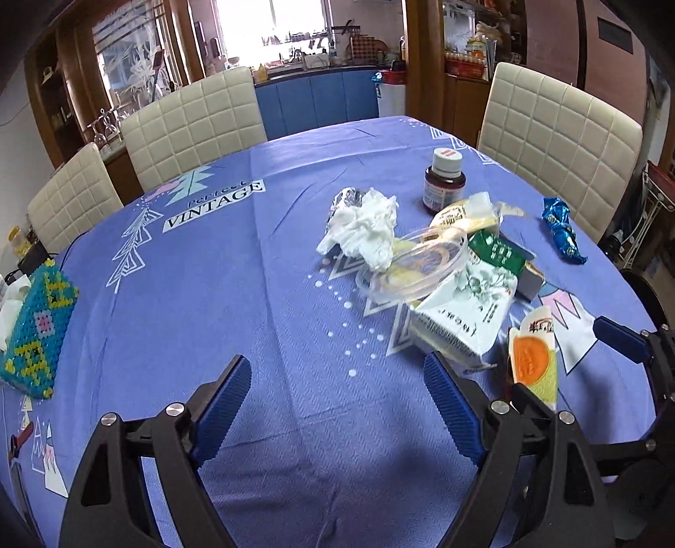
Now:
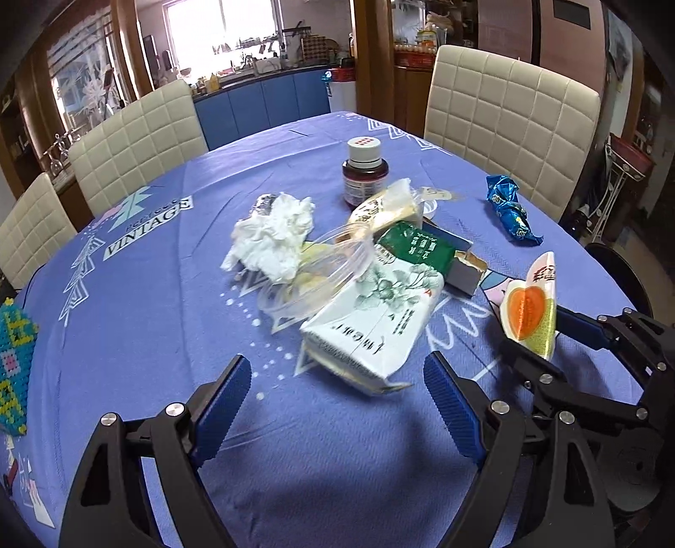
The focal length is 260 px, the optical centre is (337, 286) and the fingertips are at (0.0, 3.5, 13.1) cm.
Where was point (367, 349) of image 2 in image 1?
[466, 332]
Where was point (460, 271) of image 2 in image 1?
[527, 278]
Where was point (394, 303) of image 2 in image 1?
[482, 298]
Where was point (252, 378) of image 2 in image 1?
[344, 357]
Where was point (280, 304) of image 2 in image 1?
[373, 290]
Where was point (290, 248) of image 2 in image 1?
[386, 240]
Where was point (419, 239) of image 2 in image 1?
[498, 247]
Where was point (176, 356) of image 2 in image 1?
[260, 331]
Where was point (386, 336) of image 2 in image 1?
[477, 323]
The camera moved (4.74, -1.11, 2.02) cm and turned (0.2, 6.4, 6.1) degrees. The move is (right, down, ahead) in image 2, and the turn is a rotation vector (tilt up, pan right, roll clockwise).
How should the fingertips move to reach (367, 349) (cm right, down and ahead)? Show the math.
In image 1: (466, 332)
Lens distortion: too large to triangulate
Estimated depth ≈ 12.4 cm
Right of the camera = (x − centre x) × depth ÷ focal length = (367 − 337) × 12.4 ÷ 260 = 1.4 cm
Down from the camera = (y − centre y) × depth ÷ focal length = (349 − 286) × 12.4 ÷ 260 = 3.0 cm
Offset = (right, down, depth) − fingertips = (1.4, 3.0, 12.4) − (0.0, 3.5, 13.1) = (1.4, -0.5, -0.7) cm
Between the fingers? yes
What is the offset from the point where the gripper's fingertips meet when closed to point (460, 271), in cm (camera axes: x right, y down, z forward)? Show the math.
In image 1: (527, 278)
Lens distortion: too large to triangulate
Estimated depth ≈ 17.1 cm
Right of the camera ≈ 8.7 cm
Down from the camera ≈ -1.1 cm
Offset = (right, down, depth) − fingertips = (8.7, -1.1, 17.1) − (0.0, 3.5, 13.1) = (8.7, -4.6, 4.0) cm
Between the fingers? no
